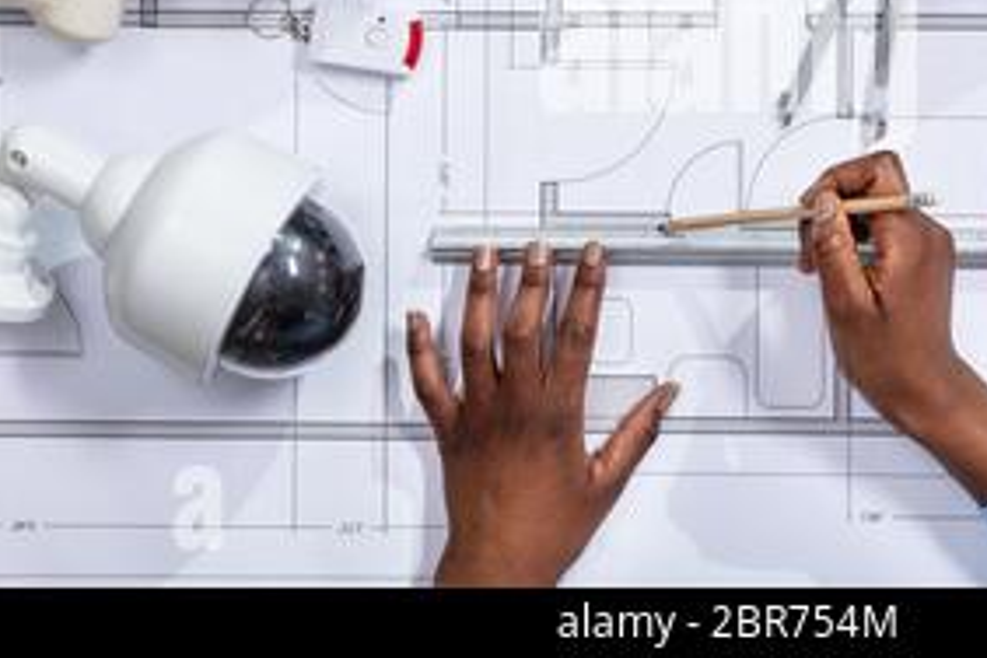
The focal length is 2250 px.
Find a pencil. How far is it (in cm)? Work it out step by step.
Location: (785, 215)
Opposite edges: (659, 229), (932, 201)
Apparent span = √((932 - 659)² + (229 - 201)²) = 274 px
Physical span ≈ 13.7 cm
Distance = focal length · physical span / apparent span = 2250 · 13.7 / 274 = 112.5 cm
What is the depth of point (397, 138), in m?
1.158
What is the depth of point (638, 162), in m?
1.158
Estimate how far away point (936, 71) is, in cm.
115.8
